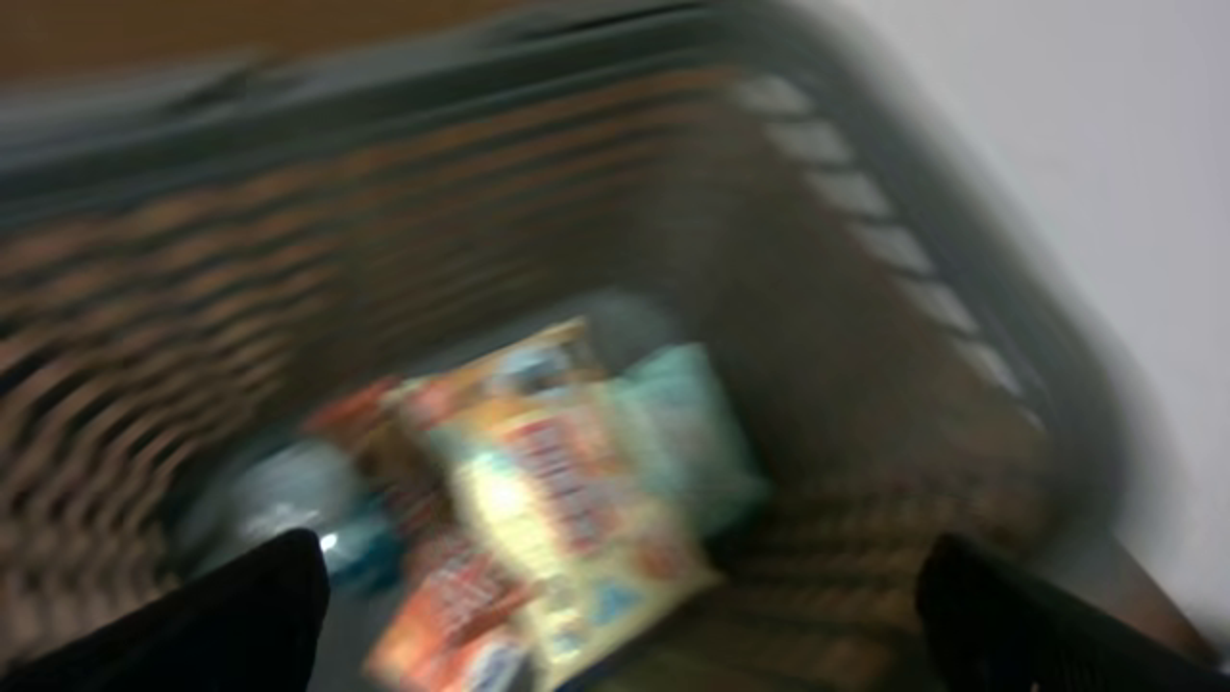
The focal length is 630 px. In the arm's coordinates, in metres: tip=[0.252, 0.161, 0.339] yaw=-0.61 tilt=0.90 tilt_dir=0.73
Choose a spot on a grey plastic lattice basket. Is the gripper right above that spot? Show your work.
Grey plastic lattice basket: pixel (275, 237)
Where the gripper would land: (467, 603)
Gap right in the image ≈ -0.103 m
Gap up in the image ≈ 0.135 m
Image right, in the arm's axes = (cos(yaw), sin(yaw)) = (cos(-0.61), sin(-0.61)) = (0.820, -0.573)
Image up, in the arm's axes = (-sin(yaw), cos(yaw)) = (0.573, 0.820)
Move = gap right · image right + gap up · image up = -0.103 · (0.820, -0.573) + 0.135 · (0.573, 0.820) = (-0.007, 0.170) m
Target = tip + move = (0.252, 0.161) + (-0.007, 0.170) = (0.245, 0.331) m
Length of the move = √((-0.007)² + 0.170²) = 0.170 m
Lined up (within 0.02 m)? 0.170 ≥ 0.02, so no
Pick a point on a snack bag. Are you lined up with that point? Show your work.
Snack bag: pixel (587, 537)
Where the gripper would land: (467, 603)
Gap right in the image ≈ 0.067 m
Gap up in the image ≈ 0.038 m
Image right, in the arm's axes = (cos(yaw), sin(yaw)) = (cos(-0.61), sin(-0.61)) = (0.820, -0.573)
Image up, in the arm's axes = (-sin(yaw), cos(yaw)) = (0.573, 0.820)
Move = gap right · image right + gap up · image up = 0.067 · (0.820, -0.573) + 0.038 · (0.573, 0.820) = (0.077, -0.007) m
Target = tip + move = (0.252, 0.161) + (0.077, -0.007) = (0.329, 0.154) m
Length of the move = √(0.077² + (-0.007)²) = 0.077 m
Lined up (within 0.02 m)? 0.077 ≥ 0.02, so no
